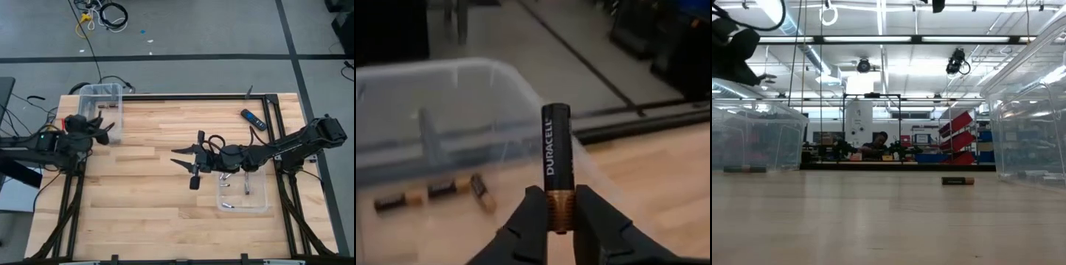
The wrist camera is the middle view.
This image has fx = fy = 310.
Input: Where along the depth axis is the black-and-copper battery seen at (x=557, y=162), counting from the camera?
Output: 10.0 cm from the camera.
Input: Along its longest axis, how long is the black-and-copper battery seen at (x=557, y=162)?
Output: Probably 4.3 cm.
